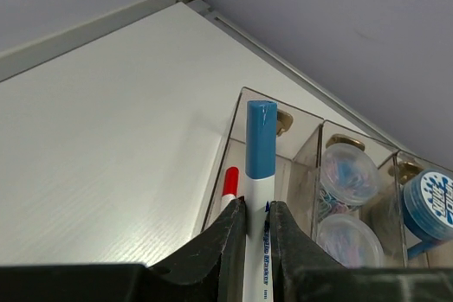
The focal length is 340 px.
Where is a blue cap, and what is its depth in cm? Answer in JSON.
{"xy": [261, 111], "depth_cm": 13.0}
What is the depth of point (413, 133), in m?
0.468
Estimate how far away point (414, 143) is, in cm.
47.5
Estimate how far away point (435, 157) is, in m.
0.472
